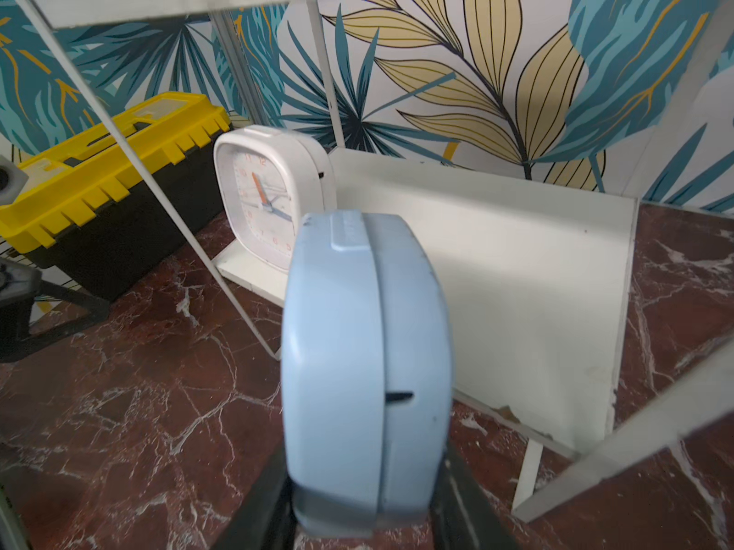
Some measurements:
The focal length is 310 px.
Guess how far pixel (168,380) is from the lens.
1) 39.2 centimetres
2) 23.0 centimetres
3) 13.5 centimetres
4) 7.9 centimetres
1) 39.2 centimetres
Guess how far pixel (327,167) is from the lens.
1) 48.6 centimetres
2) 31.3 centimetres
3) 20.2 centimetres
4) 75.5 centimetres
3) 20.2 centimetres
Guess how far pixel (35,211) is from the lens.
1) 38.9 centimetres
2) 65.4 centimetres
1) 38.9 centimetres
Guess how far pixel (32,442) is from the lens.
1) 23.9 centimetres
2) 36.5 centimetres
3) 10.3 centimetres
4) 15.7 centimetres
2) 36.5 centimetres
